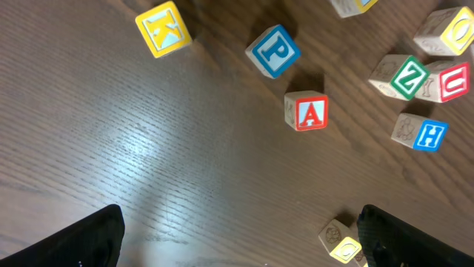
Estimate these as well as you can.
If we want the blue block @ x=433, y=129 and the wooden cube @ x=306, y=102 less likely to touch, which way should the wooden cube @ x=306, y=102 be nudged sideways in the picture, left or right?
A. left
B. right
A
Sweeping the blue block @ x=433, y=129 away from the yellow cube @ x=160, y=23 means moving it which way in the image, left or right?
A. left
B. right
B
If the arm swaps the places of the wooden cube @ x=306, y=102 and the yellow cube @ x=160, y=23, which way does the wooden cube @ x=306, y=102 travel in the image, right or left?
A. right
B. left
B
